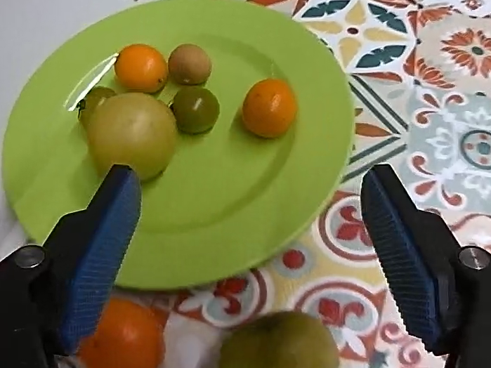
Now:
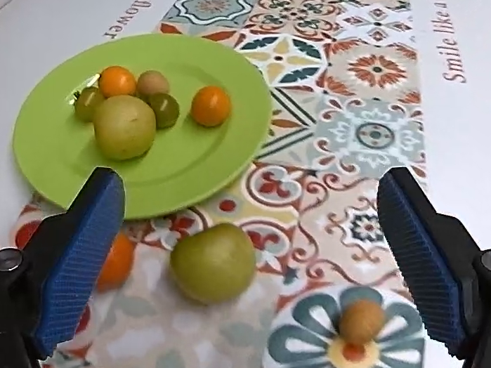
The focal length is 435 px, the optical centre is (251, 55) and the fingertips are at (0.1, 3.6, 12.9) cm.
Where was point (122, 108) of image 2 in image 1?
[128, 114]
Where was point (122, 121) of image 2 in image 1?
[128, 131]
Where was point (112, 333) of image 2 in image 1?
out of view
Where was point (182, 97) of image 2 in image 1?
[225, 91]
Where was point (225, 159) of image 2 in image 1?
[292, 192]
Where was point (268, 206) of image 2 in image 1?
[349, 260]
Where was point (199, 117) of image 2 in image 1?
[253, 125]
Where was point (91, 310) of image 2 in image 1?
out of view
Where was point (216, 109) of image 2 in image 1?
[278, 114]
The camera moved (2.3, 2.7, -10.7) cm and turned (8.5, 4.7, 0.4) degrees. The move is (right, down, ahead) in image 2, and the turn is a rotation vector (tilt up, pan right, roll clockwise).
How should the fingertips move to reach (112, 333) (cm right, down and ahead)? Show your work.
In image 1: out of view, so can't triangulate
Depth ≈ 21.2 cm
Right of the camera ≈ -8.3 cm
Down from the camera ≈ 16.7 cm
Offset = (right, down, depth) − fingertips = (-8.3, 16.7, 21.2) − (0.1, 3.6, 12.9) = (-8.4, 13.1, 8.3) cm
Would closing now pinch that exact spot? no
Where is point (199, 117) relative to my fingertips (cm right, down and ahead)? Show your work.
In image 1: (253, 125)
Lens distortion: small
Without the rotation = (253, 125) rotated by (-8.5, -4.7, -0.4) degrees = (217, 194)
Parallax in y = 194 − 117 = 77 px
Pixels from centre = 194 − 55 = 139 px
Depth = (focal length × move down − pixels from centre × move ahead) ÷ parallax = (435 × 2.7 − 139 × (-10.7)) ÷ 77 = (1174.5 − (-1487.3)) ÷ 77 = 2661.8 ÷ 77 = 34.6 cm
Right of the camera = (x − centre x) × depth ÷ focal length = (199 − 251) × 34.6 ÷ 435 = -4.1 cm
Down from the camera = (y − centre y) × depth ÷ focal length = (117 − 55) × 34.6 ÷ 435 = 4.9 cm
Offset = (right, down, depth) − fingertips = (-4.1, 4.9, 34.6) − (0.1, 3.6, 12.9) = (-4.2, 1.3, 21.7) cm
Would closing now pinch that exact spot? no
